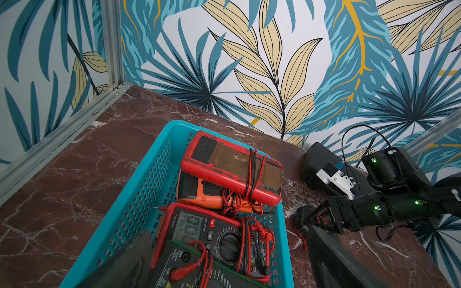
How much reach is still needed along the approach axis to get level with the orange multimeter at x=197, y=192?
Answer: 6.3 in
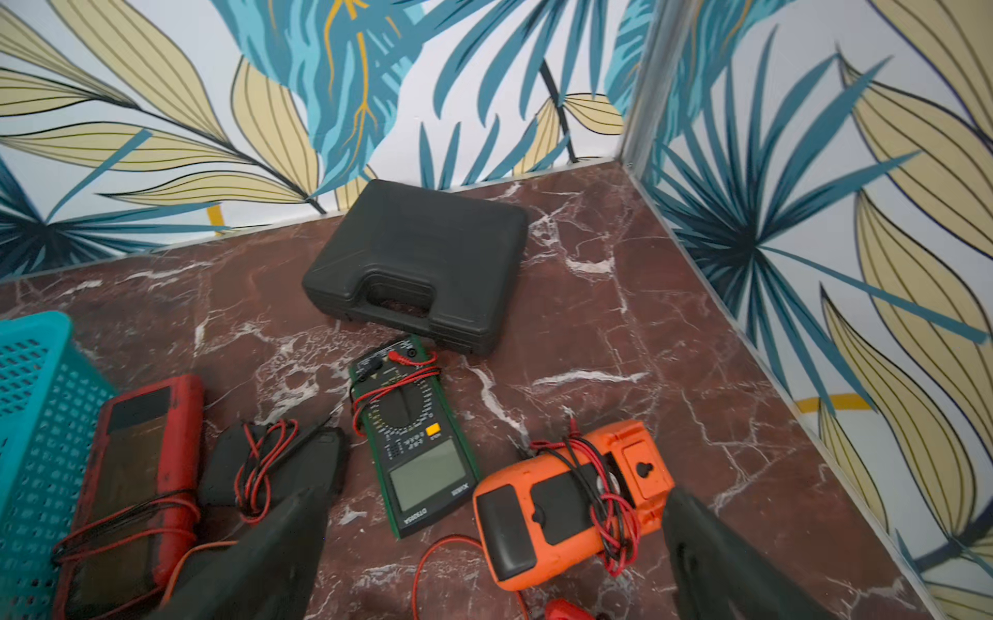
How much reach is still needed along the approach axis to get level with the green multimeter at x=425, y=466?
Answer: 6.5 in
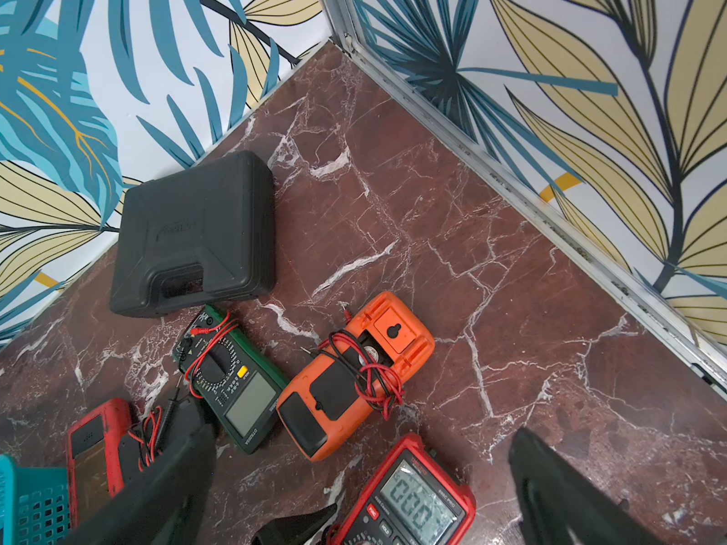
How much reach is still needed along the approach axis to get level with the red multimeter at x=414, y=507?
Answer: 3.5 in
